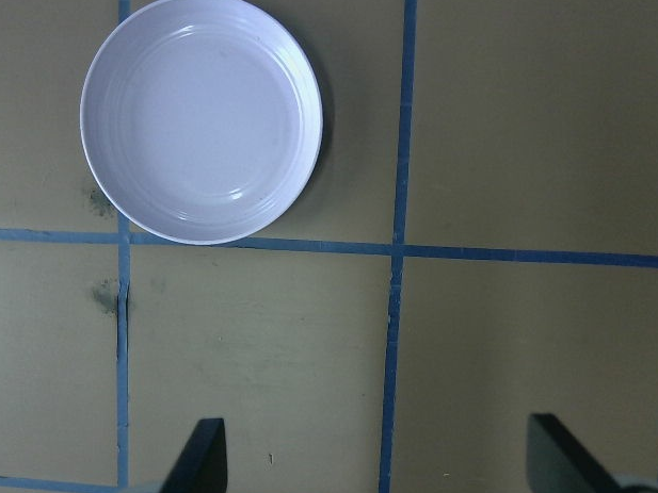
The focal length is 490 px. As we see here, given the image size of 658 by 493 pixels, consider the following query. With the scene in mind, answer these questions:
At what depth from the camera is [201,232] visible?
41.3 centimetres

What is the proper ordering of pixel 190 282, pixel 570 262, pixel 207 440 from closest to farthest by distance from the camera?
1. pixel 207 440
2. pixel 570 262
3. pixel 190 282

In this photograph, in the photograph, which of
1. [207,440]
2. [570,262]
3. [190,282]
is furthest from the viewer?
[190,282]

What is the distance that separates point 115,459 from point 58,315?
14.3 cm

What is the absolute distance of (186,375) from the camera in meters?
0.445

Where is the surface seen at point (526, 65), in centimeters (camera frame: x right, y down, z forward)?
(16.0, -14.7, 39.7)

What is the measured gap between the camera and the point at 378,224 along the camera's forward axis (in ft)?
1.373

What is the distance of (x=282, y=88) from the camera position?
41.2 cm

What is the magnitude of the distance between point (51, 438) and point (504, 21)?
1.783 ft

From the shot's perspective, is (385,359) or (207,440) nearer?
(207,440)

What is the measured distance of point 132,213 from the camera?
16.21 inches

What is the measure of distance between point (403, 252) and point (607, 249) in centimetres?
16.8

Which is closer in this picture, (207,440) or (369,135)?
(207,440)

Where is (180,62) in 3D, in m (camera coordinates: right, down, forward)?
(-0.125, -0.155, 0.417)

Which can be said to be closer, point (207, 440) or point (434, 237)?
point (207, 440)

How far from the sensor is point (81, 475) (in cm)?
46.3

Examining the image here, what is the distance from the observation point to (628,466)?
41.8cm

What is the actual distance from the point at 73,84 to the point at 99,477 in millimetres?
358

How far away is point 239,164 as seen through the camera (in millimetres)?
422

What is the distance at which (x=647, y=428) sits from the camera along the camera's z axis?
414mm

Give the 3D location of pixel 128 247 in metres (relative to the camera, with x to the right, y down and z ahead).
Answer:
(-0.177, 0.001, 0.439)

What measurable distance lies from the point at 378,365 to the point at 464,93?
0.793 feet

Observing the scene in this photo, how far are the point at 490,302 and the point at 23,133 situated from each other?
1.418ft
